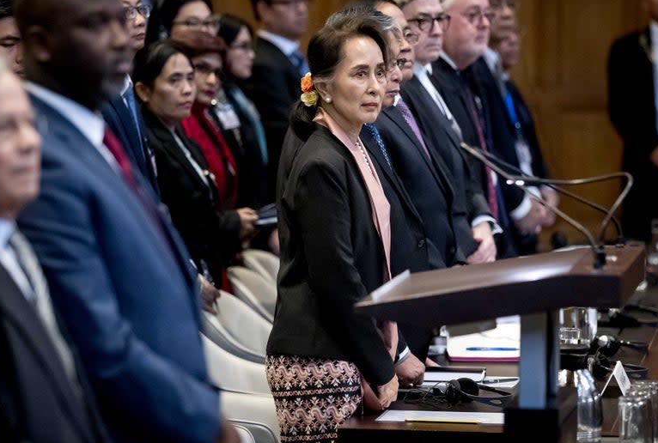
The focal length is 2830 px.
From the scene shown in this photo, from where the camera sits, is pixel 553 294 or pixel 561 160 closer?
pixel 553 294

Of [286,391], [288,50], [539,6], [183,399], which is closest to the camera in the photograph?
[183,399]

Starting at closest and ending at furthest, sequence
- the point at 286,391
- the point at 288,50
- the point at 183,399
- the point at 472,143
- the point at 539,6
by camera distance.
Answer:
1. the point at 183,399
2. the point at 286,391
3. the point at 472,143
4. the point at 288,50
5. the point at 539,6

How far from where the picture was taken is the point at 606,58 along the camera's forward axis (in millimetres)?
16505

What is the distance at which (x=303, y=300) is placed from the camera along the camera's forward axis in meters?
6.33

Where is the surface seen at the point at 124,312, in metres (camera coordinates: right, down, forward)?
(-0.30, 0.13, 4.21)

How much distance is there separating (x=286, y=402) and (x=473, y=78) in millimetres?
4820

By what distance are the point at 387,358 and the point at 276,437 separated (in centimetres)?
109

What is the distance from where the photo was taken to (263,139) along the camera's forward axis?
11237mm

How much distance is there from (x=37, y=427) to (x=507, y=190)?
7.46 m

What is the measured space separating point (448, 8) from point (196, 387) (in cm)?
605

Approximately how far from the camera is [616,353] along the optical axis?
7810 mm

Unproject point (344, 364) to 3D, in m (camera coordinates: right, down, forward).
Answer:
(0.04, 0.32, 6.34)

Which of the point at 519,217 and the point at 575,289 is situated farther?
the point at 519,217

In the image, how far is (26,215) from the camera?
402cm

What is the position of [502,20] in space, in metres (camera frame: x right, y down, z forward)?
(0.81, -0.94, 13.18)

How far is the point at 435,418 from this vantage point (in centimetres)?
623

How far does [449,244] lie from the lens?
822cm

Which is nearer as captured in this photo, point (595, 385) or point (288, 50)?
point (595, 385)

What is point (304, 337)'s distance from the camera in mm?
6274

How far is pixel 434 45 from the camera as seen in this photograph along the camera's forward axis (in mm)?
9061

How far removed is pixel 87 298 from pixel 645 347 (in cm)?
431

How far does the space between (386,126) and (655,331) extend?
138 centimetres
